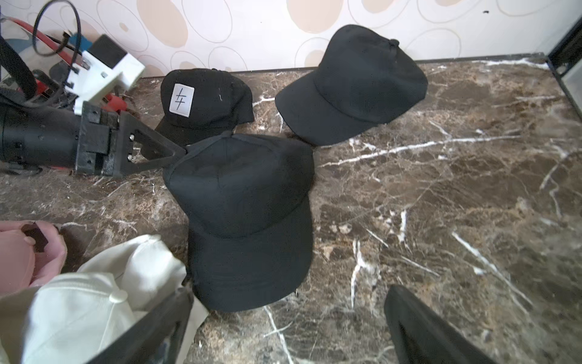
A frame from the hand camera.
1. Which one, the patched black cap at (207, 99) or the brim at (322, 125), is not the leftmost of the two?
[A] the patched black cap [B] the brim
[B] the brim
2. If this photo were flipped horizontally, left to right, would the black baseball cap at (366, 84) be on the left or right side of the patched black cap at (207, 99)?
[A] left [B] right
[A] left
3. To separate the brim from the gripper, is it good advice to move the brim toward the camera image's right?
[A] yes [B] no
[A] yes
